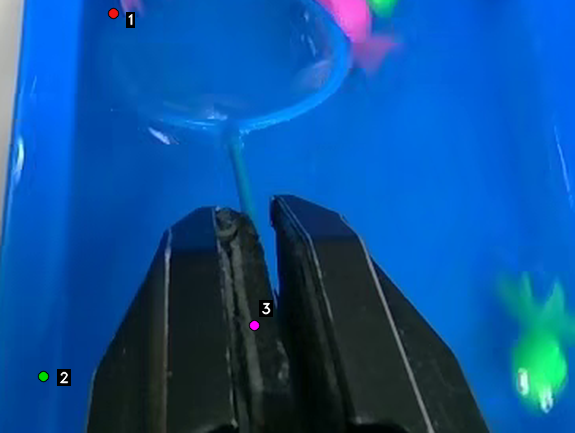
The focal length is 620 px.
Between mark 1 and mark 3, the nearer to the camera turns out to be mark 3.
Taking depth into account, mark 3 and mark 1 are 13.3 cm apart.
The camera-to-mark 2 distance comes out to 9.3 cm.
